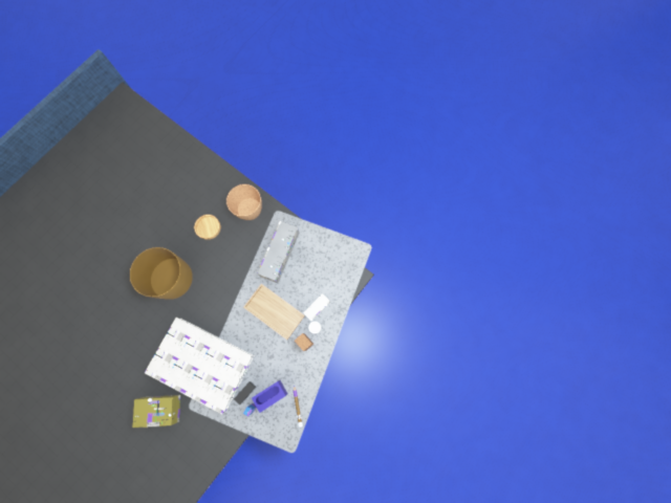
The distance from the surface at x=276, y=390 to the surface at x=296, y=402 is 6.5 cm.
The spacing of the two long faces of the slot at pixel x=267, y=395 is 2.2 cm.
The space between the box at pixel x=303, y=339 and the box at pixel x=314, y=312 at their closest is 4.1 cm.
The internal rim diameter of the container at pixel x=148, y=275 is 13.5 cm.
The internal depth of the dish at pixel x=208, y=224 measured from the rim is 1.2 cm.
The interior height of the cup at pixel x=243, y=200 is 7.6 cm.
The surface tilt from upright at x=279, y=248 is 90 deg.
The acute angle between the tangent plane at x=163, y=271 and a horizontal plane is 0 deg.
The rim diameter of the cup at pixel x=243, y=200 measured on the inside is 9.7 cm.
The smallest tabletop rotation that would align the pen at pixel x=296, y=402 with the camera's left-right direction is 79 deg.
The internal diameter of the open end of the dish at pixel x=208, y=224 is 7.0 cm.
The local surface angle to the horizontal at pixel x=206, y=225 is 1 deg.
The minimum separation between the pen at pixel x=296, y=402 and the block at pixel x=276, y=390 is 1.5 cm.
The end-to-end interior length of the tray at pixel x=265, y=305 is 15.2 cm.
